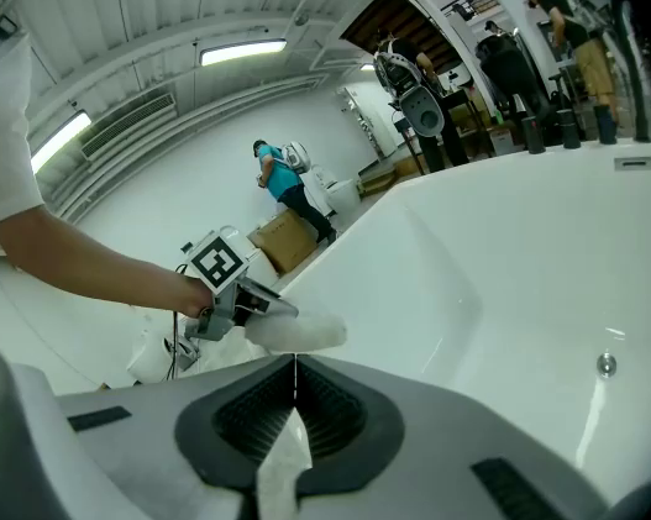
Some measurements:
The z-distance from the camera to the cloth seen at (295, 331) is 27.5cm.
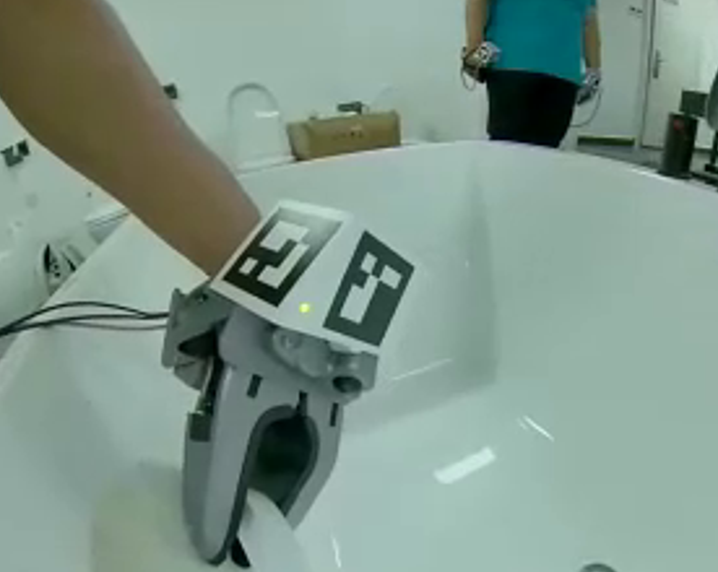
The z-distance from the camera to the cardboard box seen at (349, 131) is 239.1cm.
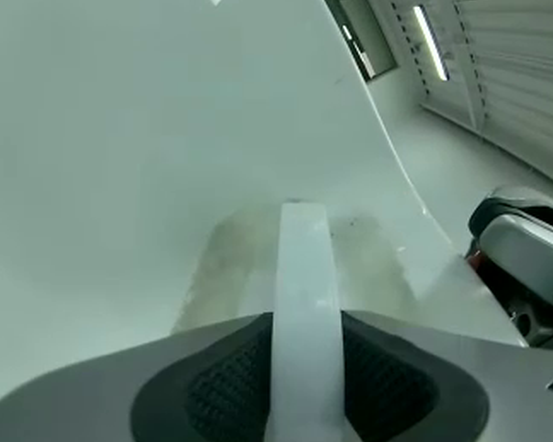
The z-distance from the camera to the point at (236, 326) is 8.6cm.
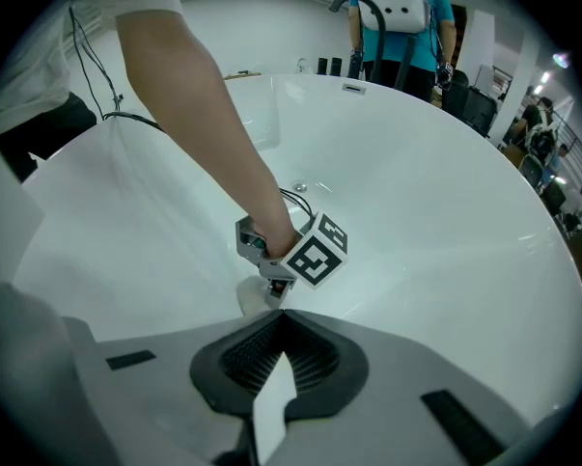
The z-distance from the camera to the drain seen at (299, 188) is 69.2cm.
